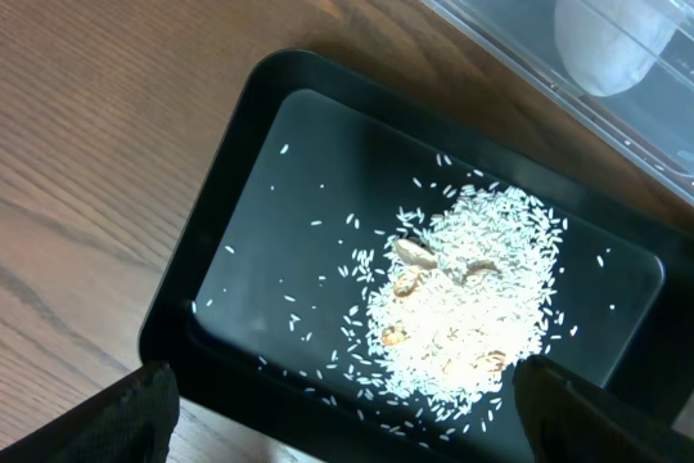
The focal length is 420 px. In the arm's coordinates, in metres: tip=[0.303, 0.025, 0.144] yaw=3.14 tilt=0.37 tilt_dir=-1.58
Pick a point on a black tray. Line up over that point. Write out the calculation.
Black tray: pixel (363, 139)
Going straight down, the gripper lands at: (339, 267)
Offset right in the image ≈ 0.013 m
Offset up in the image ≈ 0.074 m
Image right, in the arm's axes = (cos(yaw), sin(yaw)) = (cos(3.14), sin(3.14)) = (-1.000, 0.002)
Image up, in the arm's axes = (-sin(yaw), cos(yaw)) = (-0.002, -1.000)
Move = offset right × image right + offset up × image up = 0.013 × (-1.000, 0.002) + 0.074 × (-0.002, -1.000) = (-0.013, -0.074) m
New position = tip + move = (0.303, 0.025) + (-0.013, -0.074) = (0.290, -0.049) m
Distance to move = √((-0.013)² + (-0.074)²) = 0.075 m
Lined up before moving (within 0.02 m)? 0.075 ≥ 0.02, so no
